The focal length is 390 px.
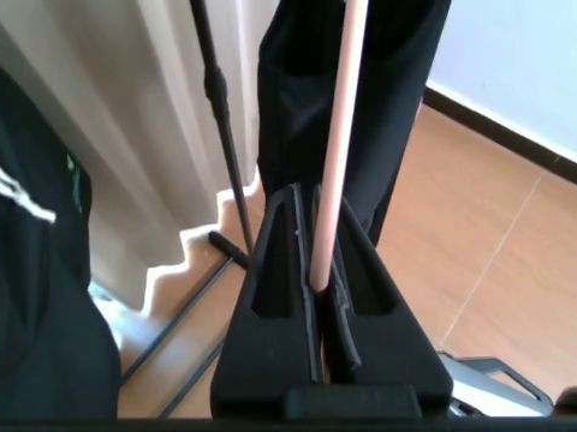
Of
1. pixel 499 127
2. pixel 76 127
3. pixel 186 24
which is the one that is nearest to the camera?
pixel 76 127

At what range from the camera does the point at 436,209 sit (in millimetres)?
1380

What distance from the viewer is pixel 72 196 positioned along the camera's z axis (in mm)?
612

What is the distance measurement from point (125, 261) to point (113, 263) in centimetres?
6.9

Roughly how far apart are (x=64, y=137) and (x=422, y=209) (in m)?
1.131

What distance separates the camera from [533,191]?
139.9cm

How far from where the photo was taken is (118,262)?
101.2 cm

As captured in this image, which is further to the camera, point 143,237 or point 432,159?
point 432,159

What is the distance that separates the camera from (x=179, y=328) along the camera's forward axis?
1177 mm

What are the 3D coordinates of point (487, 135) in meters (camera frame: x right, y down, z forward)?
(0.756, -0.309, 1.502)

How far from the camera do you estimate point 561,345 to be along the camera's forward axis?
1.150 m

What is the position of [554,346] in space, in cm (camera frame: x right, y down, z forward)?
(77.5, 38.0, 114.9)

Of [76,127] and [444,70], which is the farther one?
[444,70]

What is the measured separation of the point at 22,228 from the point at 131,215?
19.24 inches

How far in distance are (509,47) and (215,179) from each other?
1.017 m

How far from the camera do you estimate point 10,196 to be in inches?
16.00

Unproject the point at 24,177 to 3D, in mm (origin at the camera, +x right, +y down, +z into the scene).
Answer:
(-310, -46, 449)

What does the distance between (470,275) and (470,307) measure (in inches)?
4.26

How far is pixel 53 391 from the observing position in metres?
0.435

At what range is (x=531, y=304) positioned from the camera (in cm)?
120.9

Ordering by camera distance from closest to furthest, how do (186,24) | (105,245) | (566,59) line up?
(186,24) → (105,245) → (566,59)

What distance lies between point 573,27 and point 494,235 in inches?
25.28

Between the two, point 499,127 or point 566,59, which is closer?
point 566,59
